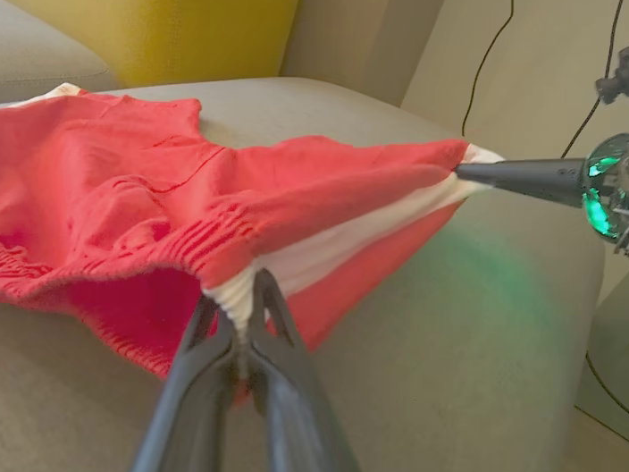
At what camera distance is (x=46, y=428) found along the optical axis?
144 millimetres

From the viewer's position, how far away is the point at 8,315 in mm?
172

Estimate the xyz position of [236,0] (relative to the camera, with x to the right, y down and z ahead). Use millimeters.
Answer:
(-124, -376, 688)

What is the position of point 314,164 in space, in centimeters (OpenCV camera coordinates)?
(0.0, -5.3, 33.0)

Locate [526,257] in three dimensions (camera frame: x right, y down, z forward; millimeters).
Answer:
(182, 18, 413)

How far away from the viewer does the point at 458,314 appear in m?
0.306

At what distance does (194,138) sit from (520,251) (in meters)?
0.297

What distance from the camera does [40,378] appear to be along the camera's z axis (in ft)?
0.514

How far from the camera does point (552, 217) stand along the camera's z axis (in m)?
0.510

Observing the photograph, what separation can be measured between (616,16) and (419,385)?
862mm

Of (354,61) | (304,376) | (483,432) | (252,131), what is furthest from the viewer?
(354,61)

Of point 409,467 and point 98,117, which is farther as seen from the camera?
point 98,117

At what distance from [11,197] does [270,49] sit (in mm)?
712

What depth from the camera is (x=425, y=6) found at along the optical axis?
0.890 metres

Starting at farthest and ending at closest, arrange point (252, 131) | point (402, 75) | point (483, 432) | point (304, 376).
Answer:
point (402, 75) > point (252, 131) > point (483, 432) > point (304, 376)

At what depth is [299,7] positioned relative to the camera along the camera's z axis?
0.837m

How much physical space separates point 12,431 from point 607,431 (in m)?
0.873

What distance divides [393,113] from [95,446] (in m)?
0.648

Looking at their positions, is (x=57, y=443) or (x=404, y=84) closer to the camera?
(x=57, y=443)

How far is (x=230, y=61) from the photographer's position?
0.743 m

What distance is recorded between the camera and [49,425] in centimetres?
14.6

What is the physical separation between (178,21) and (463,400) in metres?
0.630

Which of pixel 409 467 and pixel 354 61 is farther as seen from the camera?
pixel 354 61
